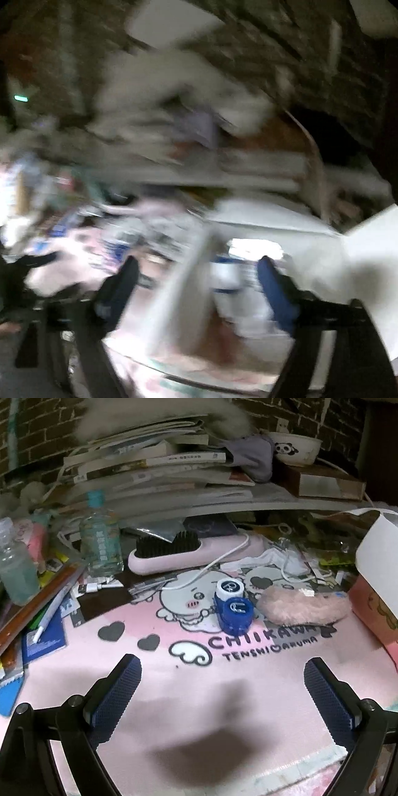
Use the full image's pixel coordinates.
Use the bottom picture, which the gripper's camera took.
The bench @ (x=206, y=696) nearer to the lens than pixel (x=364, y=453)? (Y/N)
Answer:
Y.
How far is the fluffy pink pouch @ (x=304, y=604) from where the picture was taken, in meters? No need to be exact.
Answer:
0.20 meters.
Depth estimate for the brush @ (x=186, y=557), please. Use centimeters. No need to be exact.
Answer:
27 centimeters.
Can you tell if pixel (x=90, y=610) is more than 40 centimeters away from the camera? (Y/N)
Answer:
N.
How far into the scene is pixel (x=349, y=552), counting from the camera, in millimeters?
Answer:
299 millimeters.
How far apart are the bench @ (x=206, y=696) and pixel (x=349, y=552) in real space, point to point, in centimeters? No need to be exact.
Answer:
33 centimeters.
